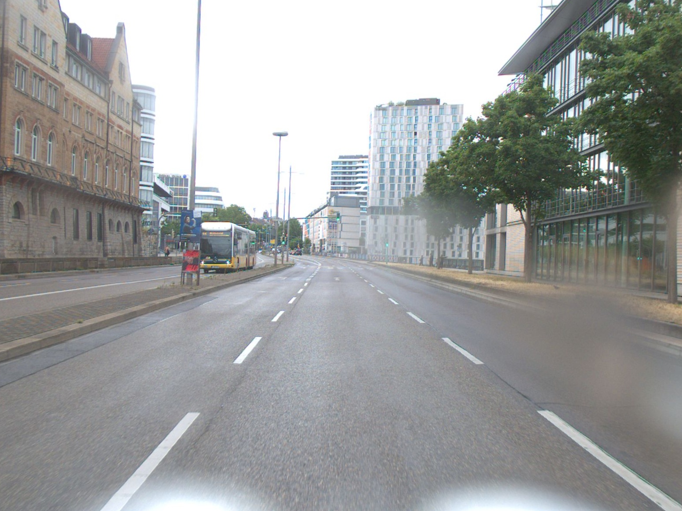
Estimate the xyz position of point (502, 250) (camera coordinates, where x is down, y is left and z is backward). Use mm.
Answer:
(-374, -14400, -63142)

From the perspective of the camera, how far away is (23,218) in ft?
151

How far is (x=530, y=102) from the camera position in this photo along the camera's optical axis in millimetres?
34194

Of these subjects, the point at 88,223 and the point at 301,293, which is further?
the point at 88,223

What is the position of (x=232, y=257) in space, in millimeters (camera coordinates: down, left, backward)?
(112, 7618, -49817)

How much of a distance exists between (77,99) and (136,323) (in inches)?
1812

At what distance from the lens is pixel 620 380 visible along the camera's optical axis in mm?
8939

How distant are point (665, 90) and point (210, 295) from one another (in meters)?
16.2

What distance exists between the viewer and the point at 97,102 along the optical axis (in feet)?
201

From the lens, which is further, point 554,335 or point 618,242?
point 618,242

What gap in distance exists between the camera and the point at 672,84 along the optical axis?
18.0m

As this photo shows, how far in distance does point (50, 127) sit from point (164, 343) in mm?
42963

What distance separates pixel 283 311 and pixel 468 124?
65.6ft

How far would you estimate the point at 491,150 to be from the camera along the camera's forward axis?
3490 centimetres

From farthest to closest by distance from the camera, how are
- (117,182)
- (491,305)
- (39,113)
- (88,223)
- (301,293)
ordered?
1. (117,182)
2. (88,223)
3. (39,113)
4. (301,293)
5. (491,305)

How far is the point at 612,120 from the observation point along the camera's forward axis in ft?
69.9

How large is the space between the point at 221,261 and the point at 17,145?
48.6 feet

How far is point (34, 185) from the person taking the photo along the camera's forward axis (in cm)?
4685

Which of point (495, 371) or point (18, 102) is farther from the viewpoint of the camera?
point (18, 102)

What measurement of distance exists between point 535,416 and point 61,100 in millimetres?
51744

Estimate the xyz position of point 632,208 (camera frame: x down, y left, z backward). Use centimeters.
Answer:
(-226, -1480, -3576)

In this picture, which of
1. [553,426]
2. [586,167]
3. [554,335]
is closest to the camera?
[553,426]

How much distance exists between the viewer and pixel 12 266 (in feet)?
121
